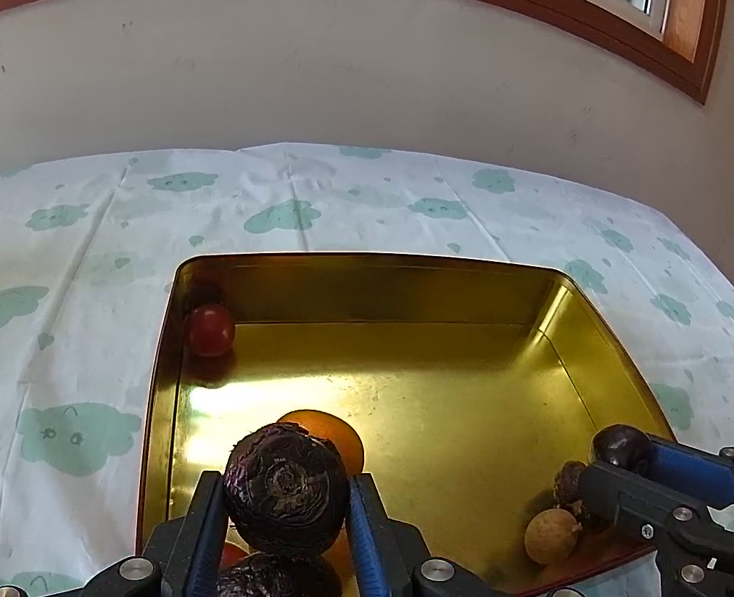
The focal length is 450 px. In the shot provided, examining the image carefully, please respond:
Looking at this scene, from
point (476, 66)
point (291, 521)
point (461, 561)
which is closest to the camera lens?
point (291, 521)

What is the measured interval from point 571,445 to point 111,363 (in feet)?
0.864

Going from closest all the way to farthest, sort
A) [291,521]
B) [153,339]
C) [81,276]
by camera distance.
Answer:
[291,521] < [153,339] < [81,276]

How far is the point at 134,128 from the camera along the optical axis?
52.7cm

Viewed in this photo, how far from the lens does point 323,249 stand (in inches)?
13.04

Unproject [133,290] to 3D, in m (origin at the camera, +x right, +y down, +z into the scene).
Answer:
(-0.151, -0.009, 0.263)

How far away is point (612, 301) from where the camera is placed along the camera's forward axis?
0.360 meters

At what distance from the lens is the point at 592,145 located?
0.677 m

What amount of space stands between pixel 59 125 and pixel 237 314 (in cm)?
50.5

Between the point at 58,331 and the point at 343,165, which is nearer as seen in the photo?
the point at 58,331

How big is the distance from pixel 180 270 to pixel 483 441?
176 millimetres

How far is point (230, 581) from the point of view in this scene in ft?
0.326

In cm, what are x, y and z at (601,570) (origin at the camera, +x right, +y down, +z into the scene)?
(9.3, 9.3, 12.6)

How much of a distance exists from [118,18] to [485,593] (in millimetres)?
656

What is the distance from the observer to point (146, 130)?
53.6 centimetres

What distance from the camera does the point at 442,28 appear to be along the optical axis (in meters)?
0.537

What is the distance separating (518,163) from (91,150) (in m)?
0.646

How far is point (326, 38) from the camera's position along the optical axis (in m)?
0.520

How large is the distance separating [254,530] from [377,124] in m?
0.595

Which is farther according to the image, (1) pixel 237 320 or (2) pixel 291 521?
(1) pixel 237 320

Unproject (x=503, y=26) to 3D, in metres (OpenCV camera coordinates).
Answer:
(0.213, -0.398, 0.543)

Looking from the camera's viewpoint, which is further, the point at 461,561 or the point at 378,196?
the point at 378,196

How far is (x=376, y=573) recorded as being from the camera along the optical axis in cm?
7.5
